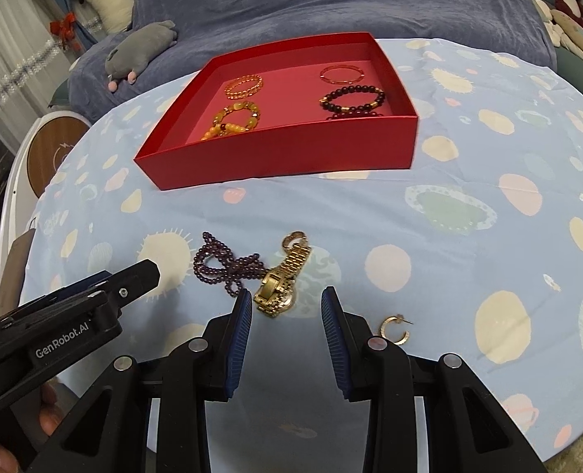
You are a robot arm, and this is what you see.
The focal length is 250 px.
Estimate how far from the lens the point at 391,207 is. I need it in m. Approx. 0.167 m
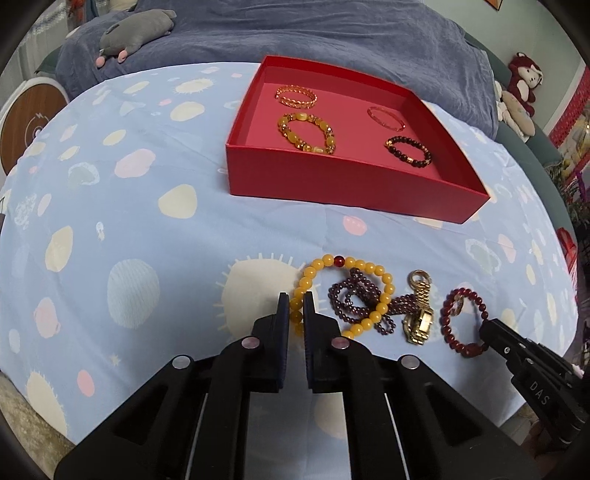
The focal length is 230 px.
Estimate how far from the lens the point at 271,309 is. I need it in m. Approx. 0.134 m
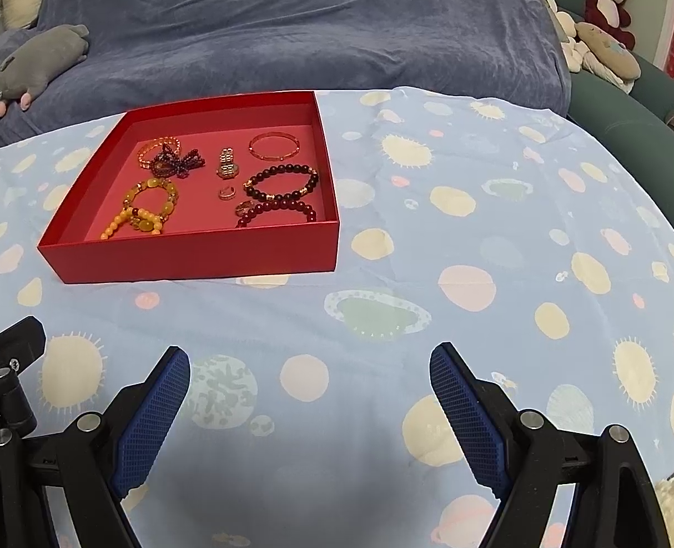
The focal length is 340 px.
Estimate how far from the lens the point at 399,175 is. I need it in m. Approx. 0.342 m
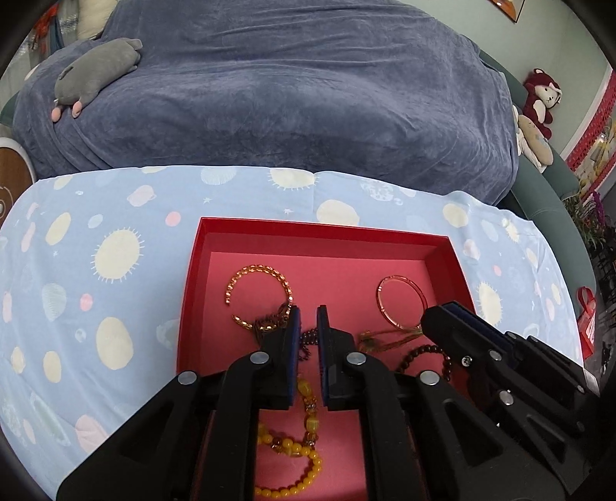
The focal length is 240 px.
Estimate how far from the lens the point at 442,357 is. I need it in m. Approx. 0.195 m
